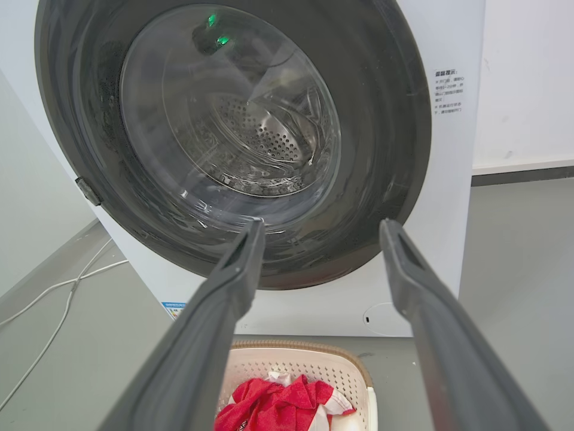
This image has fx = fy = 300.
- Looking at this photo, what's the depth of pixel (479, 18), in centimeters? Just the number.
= 26.4
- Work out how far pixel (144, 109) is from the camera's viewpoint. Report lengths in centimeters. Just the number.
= 43.8
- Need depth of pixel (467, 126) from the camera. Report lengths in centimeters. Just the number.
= 32.5
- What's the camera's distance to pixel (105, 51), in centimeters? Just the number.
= 36.9
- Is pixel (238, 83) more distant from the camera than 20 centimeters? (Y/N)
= Y
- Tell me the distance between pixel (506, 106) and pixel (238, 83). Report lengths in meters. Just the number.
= 0.838
